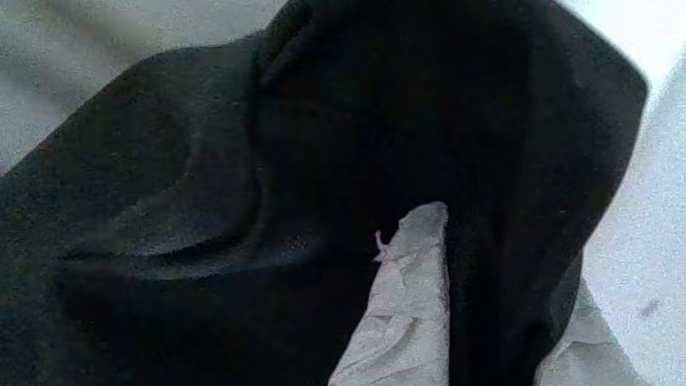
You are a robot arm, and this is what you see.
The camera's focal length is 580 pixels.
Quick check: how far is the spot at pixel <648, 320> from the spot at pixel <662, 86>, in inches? 10.1 inches
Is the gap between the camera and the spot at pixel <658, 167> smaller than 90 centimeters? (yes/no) yes
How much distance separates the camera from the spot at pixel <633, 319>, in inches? 19.9 inches
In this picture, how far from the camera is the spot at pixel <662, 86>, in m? 0.587 meters
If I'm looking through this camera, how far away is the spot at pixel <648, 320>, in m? 0.496 meters
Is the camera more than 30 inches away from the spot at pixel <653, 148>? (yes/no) no
